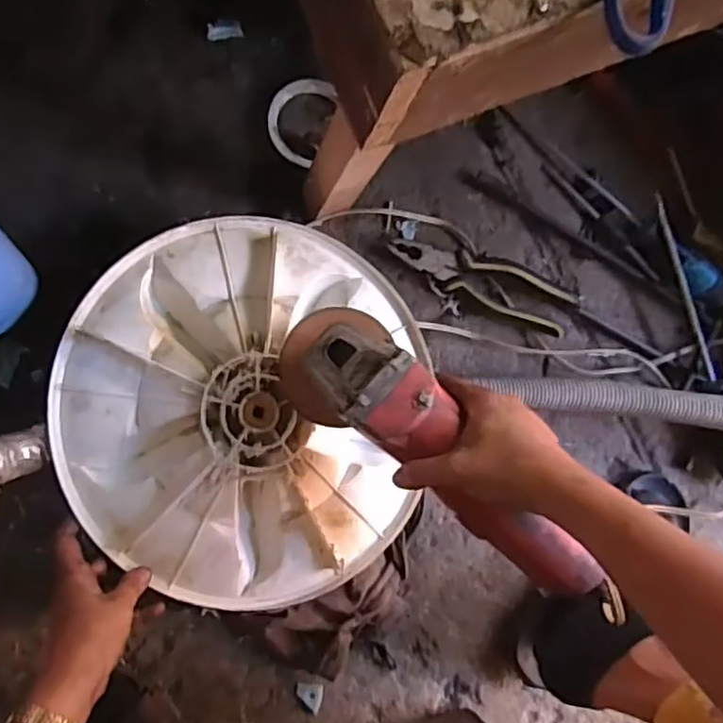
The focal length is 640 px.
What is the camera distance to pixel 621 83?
0.720 meters

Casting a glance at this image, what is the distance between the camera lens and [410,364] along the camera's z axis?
461 millimetres

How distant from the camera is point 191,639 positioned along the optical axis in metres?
0.573

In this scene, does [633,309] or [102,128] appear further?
[633,309]

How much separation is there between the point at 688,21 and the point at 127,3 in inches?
18.46

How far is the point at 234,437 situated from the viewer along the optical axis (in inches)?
20.36

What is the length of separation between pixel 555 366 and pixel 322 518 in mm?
297

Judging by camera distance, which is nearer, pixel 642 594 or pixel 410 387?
pixel 642 594

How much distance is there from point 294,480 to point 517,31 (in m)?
0.347

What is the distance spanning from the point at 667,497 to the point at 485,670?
0.252 m

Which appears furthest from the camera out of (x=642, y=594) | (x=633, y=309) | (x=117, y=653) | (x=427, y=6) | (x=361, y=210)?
(x=633, y=309)

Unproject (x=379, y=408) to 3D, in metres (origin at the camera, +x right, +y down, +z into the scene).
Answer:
(0.008, 0.034, 0.455)

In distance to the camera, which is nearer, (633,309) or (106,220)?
(106,220)

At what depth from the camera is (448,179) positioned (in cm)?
68.5

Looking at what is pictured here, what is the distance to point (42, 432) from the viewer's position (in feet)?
1.598

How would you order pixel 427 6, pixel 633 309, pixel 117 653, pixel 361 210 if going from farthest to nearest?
pixel 633 309 > pixel 361 210 > pixel 117 653 > pixel 427 6

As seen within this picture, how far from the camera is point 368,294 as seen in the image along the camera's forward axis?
59.6cm

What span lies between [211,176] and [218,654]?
463mm

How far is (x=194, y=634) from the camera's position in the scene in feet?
1.882

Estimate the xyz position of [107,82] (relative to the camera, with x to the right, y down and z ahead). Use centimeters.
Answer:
(-25.7, -27.6, 62.0)

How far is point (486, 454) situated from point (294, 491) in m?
0.173

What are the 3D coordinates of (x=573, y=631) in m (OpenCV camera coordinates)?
(0.181, 0.242, 0.591)

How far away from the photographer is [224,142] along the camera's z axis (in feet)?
2.067
